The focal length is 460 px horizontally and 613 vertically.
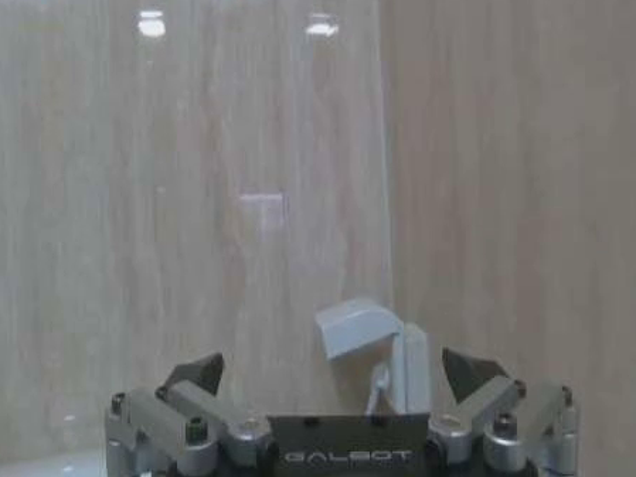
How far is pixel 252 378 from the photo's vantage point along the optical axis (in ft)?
2.253

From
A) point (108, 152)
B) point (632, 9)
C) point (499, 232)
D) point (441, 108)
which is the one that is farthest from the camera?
point (108, 152)

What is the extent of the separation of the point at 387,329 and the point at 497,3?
1.098 feet

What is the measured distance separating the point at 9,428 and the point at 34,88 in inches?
14.89

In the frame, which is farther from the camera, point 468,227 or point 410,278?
point 410,278

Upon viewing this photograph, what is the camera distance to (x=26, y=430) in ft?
2.108

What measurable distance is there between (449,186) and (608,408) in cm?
29.4

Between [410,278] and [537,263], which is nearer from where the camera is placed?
[537,263]

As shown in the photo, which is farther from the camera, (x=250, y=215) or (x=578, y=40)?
(x=250, y=215)

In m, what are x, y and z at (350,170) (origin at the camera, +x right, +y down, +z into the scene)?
(0.052, -0.082, 0.737)

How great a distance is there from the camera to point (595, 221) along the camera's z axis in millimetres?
343

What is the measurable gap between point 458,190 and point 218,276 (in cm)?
36.3

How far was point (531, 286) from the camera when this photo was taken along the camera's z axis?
0.428 metres

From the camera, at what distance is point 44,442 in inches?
25.32

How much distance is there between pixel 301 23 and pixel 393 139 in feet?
0.690

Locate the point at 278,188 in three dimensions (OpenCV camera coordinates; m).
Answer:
(-0.063, -0.059, 0.721)

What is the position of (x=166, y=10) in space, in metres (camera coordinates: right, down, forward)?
(-0.244, -0.275, 0.725)

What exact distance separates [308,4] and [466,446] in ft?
2.359

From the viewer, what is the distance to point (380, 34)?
30.19 inches

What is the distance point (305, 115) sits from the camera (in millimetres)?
737

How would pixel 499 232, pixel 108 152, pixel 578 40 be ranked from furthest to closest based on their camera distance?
pixel 108 152, pixel 499 232, pixel 578 40

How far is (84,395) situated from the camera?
65.8cm

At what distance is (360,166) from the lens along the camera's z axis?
29.10 inches
